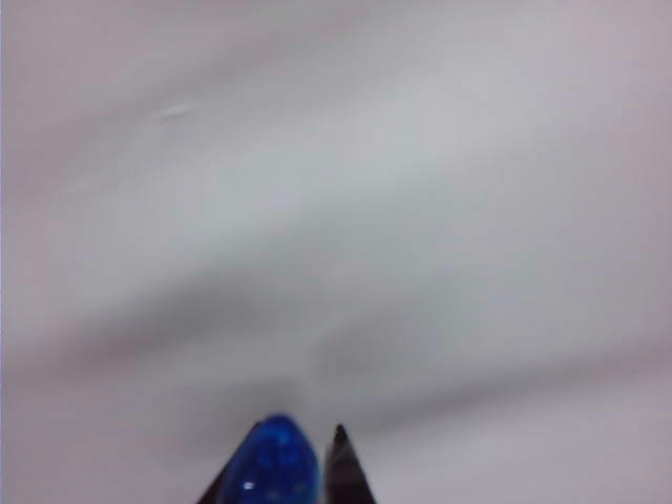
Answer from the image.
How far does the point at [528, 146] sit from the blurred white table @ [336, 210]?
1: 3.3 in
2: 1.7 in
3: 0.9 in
2
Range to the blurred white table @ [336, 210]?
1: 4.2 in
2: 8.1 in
1
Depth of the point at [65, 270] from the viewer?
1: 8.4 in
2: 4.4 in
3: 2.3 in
2
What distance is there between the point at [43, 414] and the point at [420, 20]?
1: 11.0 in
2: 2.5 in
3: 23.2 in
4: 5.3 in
4
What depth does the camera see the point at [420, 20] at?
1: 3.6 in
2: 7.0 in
1
